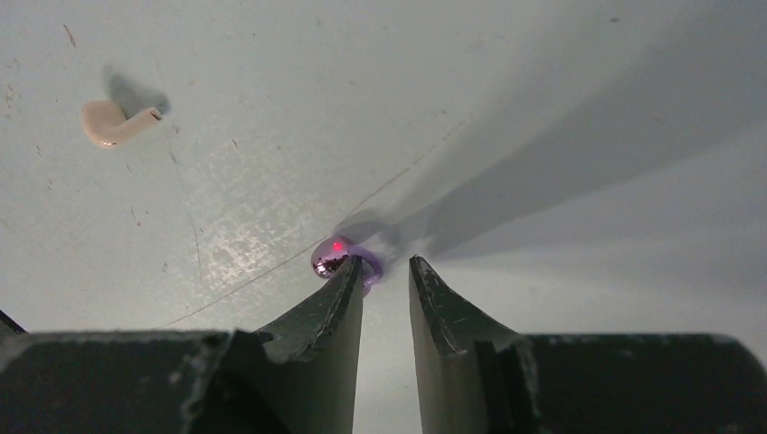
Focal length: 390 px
From the camera's viewpoint, is the small purple plastic earbud at pixel [334, 250] to the left of the gripper? True or false? Answer: true
Direction check: does moving the small purple plastic earbud at pixel [334, 250] to the glossy earbud at pixel [108, 128] mean going left or right in the image? Answer: left
For moving the glossy earbud at pixel [108, 128] to the small purple plastic earbud at pixel [334, 250], state the direction in the image: up or down. Answer: down
